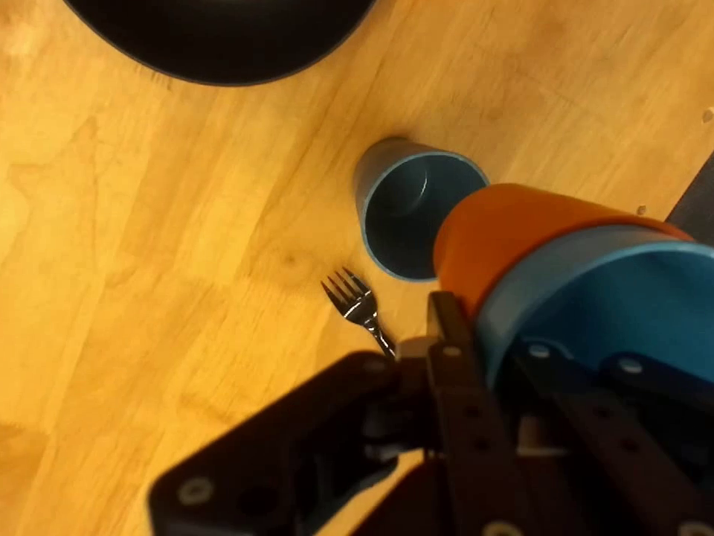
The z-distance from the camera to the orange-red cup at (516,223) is 166 mm.
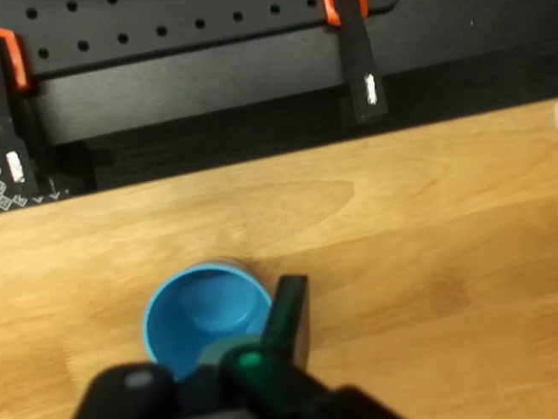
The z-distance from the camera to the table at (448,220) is 455 mm.
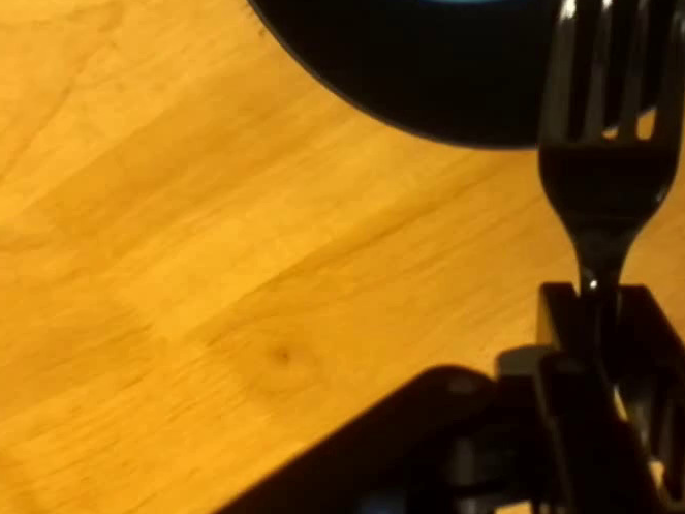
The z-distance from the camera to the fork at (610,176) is 147 mm.
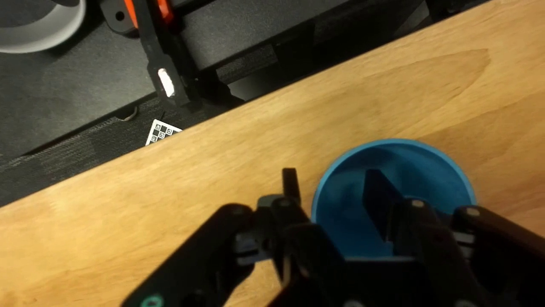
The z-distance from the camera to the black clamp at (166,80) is 201 mm.
